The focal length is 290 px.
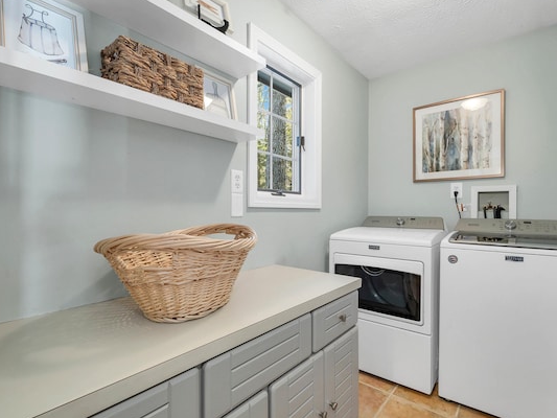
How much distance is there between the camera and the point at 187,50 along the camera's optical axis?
4.18ft

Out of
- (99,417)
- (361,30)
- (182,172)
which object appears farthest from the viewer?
(361,30)

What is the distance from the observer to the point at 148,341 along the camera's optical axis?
2.39 ft

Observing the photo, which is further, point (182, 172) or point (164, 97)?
point (182, 172)

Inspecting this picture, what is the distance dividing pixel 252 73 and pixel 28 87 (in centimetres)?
98

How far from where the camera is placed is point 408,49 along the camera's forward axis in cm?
220

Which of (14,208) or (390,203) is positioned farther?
(390,203)

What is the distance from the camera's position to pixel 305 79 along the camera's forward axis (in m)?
2.07

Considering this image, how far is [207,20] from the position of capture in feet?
4.17

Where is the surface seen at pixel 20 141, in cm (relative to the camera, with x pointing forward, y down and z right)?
(90, -20, -76)

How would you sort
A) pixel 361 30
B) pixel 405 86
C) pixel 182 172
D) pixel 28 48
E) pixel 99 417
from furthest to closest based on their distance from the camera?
pixel 405 86, pixel 361 30, pixel 182 172, pixel 28 48, pixel 99 417

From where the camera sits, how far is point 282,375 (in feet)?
3.04

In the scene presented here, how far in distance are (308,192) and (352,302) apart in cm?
96

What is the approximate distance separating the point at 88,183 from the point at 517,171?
2.58 meters

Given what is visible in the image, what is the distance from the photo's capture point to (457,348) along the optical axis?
1.58m

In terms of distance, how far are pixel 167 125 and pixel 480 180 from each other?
7.27 ft

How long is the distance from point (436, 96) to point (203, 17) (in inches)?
77.5

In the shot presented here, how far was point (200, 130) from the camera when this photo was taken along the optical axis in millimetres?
1287

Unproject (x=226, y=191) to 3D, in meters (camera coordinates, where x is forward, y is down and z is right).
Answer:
(1.47, -0.09, -0.26)

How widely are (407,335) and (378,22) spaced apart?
2072 millimetres

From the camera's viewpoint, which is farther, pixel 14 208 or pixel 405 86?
pixel 405 86

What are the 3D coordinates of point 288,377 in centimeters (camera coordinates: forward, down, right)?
(94, 55, 4)

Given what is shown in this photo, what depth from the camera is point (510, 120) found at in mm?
1989
